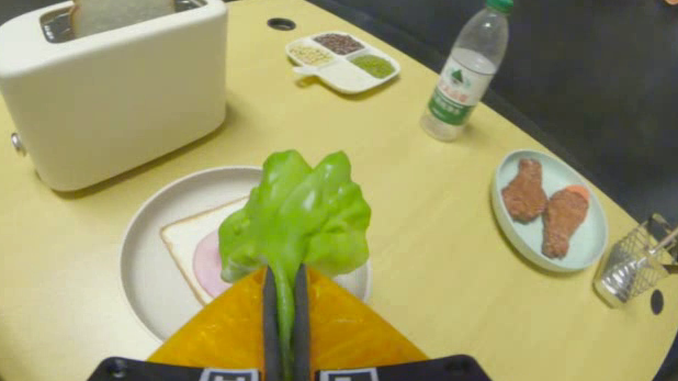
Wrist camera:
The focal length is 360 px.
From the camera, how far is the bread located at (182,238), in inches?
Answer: about 10.4 inches
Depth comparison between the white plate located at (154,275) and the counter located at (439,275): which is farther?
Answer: the counter
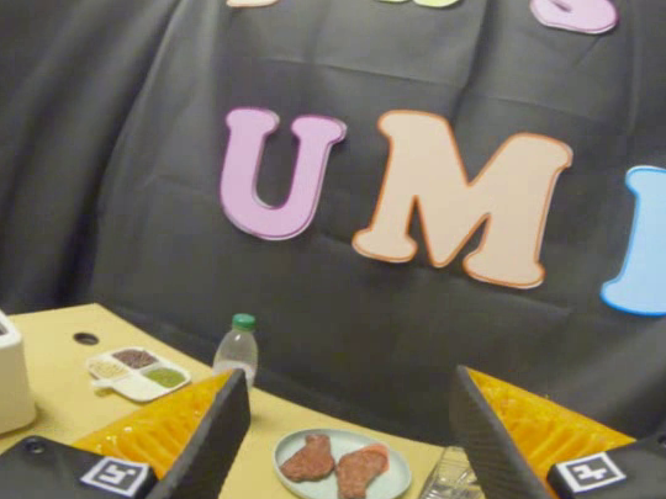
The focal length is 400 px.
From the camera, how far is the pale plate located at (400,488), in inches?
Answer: about 18.6 inches
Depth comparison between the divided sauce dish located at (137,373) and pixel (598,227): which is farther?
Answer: the divided sauce dish located at (137,373)
